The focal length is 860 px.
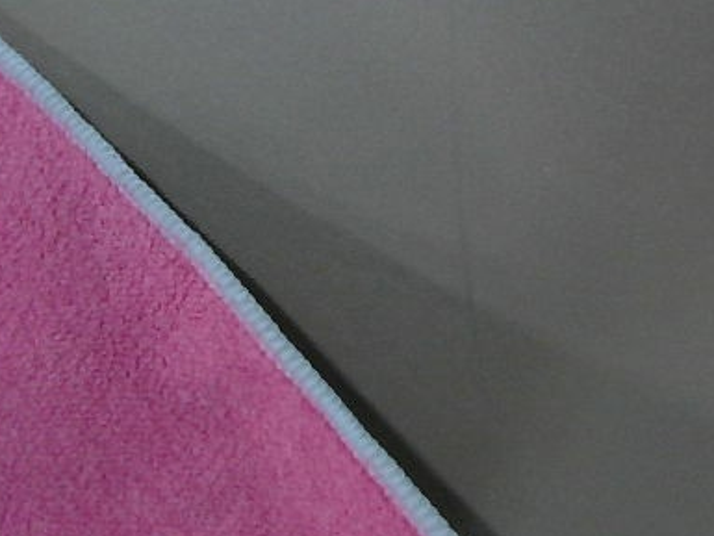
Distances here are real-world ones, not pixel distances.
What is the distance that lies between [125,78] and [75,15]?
2.1cm

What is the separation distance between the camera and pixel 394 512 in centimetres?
19.5

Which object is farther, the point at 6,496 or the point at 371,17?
the point at 6,496

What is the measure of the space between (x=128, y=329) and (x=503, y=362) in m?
0.090

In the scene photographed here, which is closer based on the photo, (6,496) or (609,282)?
(609,282)

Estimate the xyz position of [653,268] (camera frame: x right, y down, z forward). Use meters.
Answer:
(0.066, 0.000, 0.185)

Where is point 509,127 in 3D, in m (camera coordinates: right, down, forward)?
(0.035, -0.032, 0.191)

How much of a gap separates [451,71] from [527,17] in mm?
21

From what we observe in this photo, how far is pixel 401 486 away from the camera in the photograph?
0.637 ft

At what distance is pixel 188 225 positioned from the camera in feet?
0.707

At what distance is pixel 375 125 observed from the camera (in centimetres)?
20.0

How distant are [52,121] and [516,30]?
0.377ft

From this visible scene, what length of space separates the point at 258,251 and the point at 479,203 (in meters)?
0.055

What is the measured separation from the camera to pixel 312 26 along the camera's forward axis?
0.202 m

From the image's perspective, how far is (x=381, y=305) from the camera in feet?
0.670

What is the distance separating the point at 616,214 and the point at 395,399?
2.66 inches

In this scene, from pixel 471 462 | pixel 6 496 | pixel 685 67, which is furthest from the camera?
pixel 6 496

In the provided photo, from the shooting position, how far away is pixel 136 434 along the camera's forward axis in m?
0.213

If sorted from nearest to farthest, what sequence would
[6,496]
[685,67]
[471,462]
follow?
1. [685,67]
2. [471,462]
3. [6,496]

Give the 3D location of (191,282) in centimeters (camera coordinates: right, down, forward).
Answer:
(-3.9, 0.3, 21.0)

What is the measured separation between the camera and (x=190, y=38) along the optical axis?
0.693ft

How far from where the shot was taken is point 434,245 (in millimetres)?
199

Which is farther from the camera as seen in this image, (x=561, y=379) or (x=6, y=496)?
(x=6, y=496)
